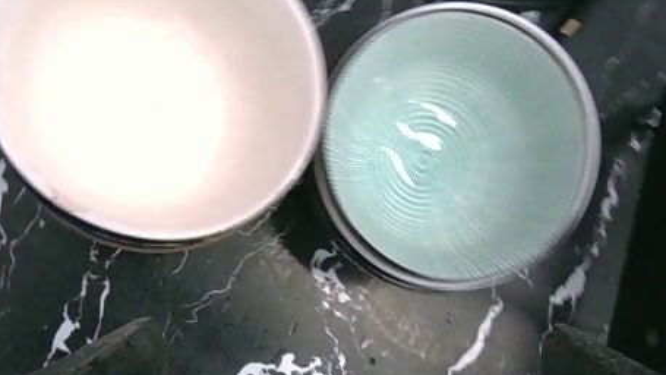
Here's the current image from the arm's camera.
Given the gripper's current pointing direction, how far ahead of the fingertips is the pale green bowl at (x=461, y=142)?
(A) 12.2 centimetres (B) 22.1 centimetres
A
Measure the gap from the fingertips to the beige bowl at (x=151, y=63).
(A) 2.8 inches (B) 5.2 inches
B
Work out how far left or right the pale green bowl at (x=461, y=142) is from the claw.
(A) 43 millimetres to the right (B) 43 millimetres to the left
A
